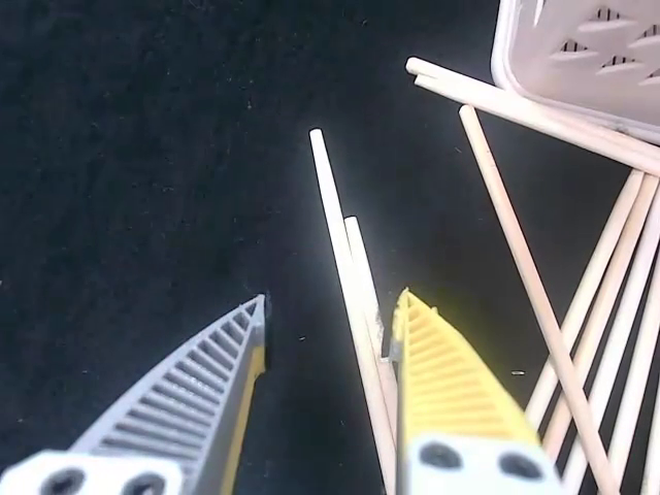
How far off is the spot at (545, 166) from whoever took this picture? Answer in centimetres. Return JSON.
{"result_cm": 18.1}
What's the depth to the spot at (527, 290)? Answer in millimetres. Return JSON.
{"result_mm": 168}
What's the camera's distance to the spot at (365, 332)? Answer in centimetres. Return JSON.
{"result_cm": 15.9}
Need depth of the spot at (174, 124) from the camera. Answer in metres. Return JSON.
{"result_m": 0.179}
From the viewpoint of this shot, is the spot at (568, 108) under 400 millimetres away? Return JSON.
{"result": true}
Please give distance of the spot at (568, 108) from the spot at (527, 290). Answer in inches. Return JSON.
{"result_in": 2.9}
